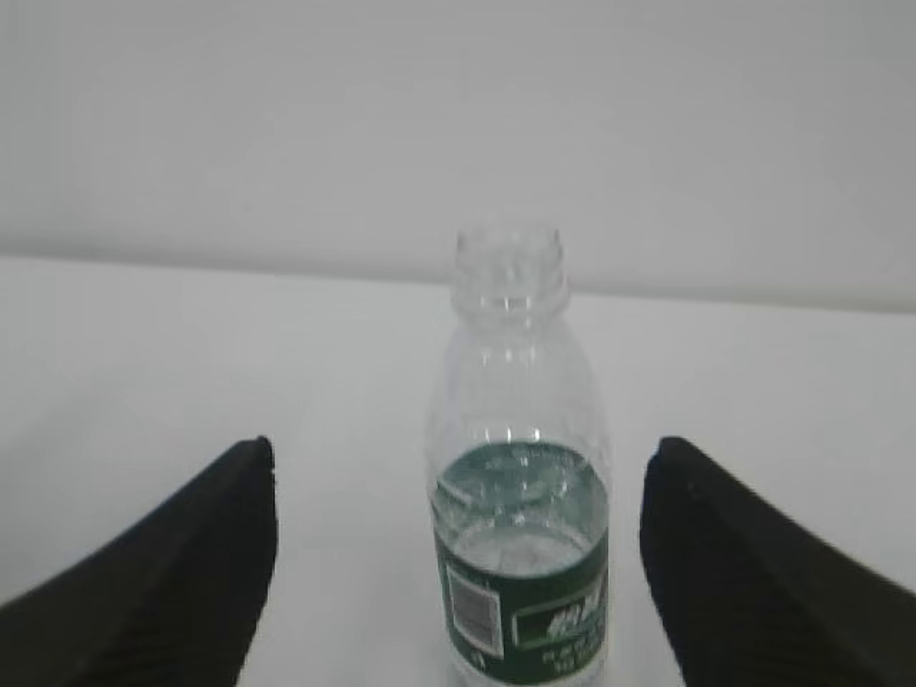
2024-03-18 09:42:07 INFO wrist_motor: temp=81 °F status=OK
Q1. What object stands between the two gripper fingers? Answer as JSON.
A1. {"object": "bottle"}

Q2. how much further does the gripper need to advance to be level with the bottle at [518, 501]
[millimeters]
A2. 65 millimeters.

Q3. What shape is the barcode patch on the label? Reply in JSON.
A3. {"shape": "rectangle"}

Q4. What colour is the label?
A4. Dark green

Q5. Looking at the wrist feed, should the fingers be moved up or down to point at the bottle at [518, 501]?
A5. Down.

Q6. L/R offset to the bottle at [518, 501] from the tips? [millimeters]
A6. 20 millimeters to the right.

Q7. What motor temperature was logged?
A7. 81 °F

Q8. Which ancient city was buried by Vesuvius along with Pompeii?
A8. Herculaneum

